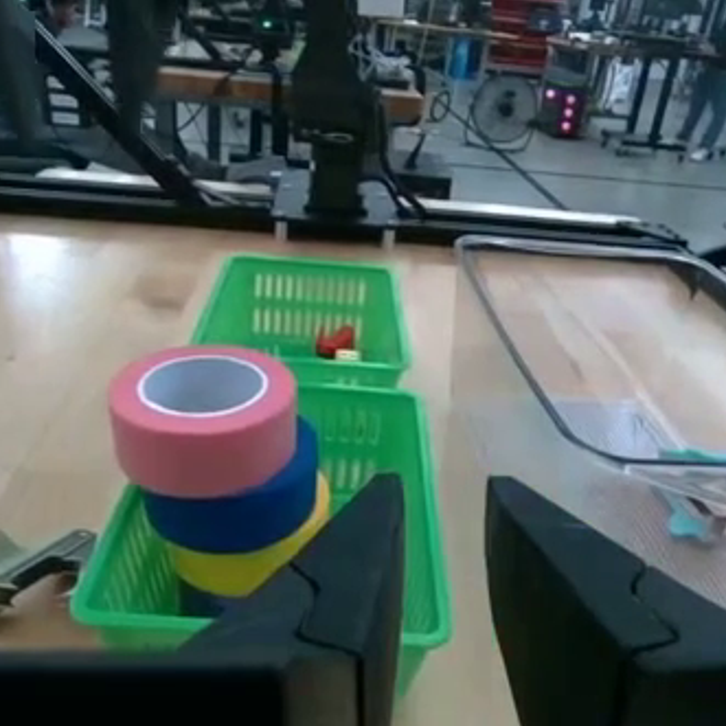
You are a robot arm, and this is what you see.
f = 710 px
Which direction, left or right, aligns the end effector with the tape at x=216, y=463? Left.
To point directly at the green basket at x=422, y=520, which way does the arm need to shift in the wrist camera view, upward or downward? Down.
How far is the green basket at x=422, y=520 in front of your fingers, counting only the direction they point? Answer in centimeters. About 13.1cm.
how far in front of the tool tip is the tape at x=216, y=463, along the approach
Answer in centimeters. About 9.8cm.
